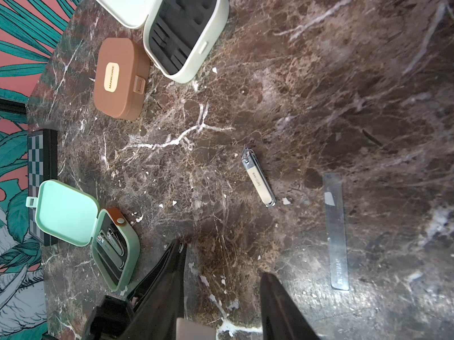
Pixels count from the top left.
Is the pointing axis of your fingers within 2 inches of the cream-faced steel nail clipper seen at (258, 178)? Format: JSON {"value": true}
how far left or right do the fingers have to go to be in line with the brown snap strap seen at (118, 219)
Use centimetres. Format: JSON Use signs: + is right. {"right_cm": -16.8}
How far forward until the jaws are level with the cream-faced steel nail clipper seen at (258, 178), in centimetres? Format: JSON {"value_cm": 10.2}
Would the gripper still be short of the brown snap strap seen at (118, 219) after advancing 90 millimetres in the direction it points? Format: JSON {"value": true}
